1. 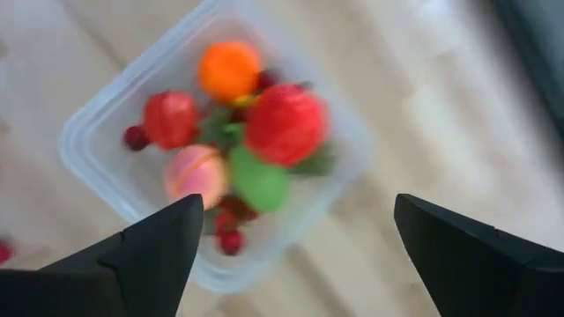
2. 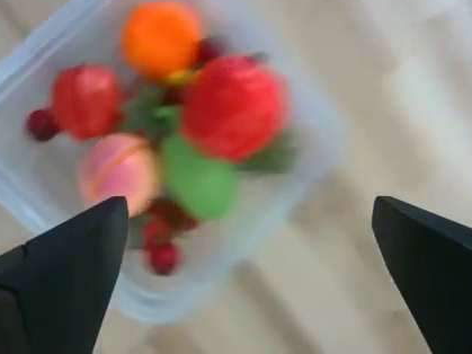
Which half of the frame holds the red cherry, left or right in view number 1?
left

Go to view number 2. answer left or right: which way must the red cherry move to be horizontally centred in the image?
right

